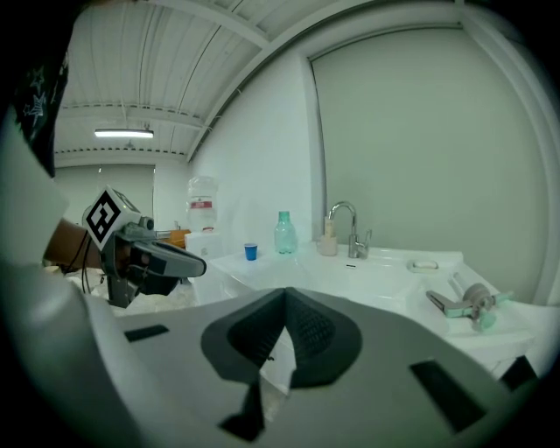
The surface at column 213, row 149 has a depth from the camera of 195.0 centimeters.
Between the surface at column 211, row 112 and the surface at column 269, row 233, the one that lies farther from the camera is the surface at column 211, row 112.
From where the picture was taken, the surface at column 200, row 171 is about 252.6 centimeters away.
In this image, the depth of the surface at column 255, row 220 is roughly 116.3 centimeters.
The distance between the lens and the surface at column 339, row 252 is 64.3 centimeters.
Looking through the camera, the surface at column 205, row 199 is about 101.9 centimeters away.
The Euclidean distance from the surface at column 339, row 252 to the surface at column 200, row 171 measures 308.9 centimeters.
